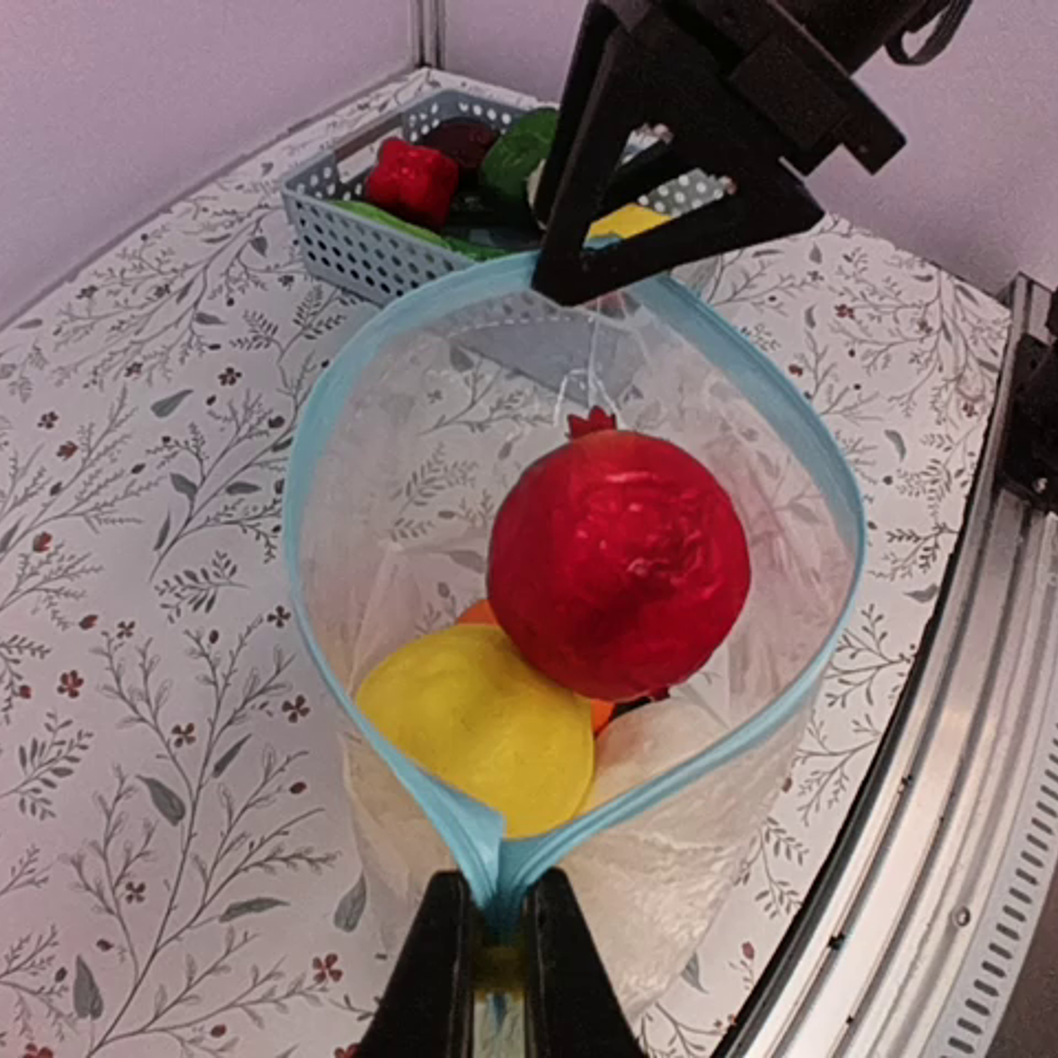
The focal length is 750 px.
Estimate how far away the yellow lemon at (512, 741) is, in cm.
21.2
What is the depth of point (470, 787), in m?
0.188
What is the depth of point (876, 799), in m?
0.342
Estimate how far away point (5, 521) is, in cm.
42.8
